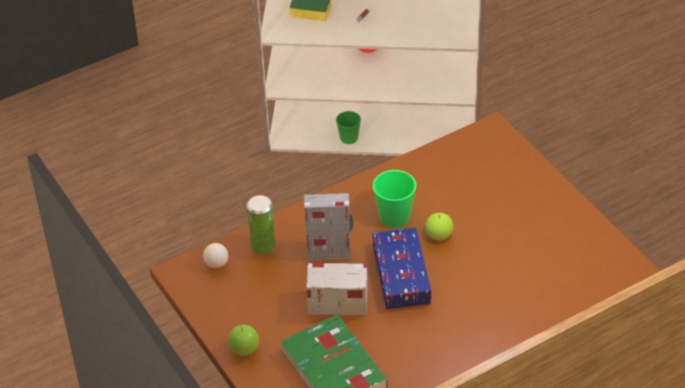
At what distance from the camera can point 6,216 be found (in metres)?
4.761

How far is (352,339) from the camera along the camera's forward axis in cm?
327.9

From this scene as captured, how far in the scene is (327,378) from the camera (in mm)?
3210

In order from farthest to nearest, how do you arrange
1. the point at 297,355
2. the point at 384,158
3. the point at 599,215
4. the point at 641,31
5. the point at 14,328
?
the point at 641,31
the point at 384,158
the point at 14,328
the point at 599,215
the point at 297,355

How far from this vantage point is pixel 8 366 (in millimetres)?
4368

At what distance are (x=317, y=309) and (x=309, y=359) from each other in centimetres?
14.2

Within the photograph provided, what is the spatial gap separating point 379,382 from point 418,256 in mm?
331

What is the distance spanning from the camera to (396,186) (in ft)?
11.605

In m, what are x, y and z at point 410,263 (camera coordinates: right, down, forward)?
(0.141, 0.145, 3.399)

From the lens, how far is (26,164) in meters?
4.911

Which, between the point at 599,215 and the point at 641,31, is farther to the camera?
the point at 641,31

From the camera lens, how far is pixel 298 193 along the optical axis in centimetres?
479.3

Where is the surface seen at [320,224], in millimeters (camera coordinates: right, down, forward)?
(-46, 63, 3392)

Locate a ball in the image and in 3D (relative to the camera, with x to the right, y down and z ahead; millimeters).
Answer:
[216, 255], at (-264, 129, 3427)

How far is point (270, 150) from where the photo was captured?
4.915 metres

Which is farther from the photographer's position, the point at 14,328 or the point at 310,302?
the point at 14,328

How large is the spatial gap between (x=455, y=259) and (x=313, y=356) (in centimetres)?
40.8

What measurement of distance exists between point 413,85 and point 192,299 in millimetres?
1571
